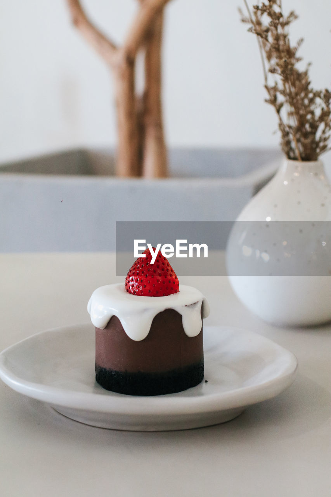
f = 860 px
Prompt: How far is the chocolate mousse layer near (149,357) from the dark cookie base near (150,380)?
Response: 0.012 meters

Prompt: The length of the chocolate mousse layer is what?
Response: 0.060 meters

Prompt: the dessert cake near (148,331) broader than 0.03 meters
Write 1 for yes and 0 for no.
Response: 1

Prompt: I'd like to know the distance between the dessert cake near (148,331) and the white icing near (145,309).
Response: 0.013 meters

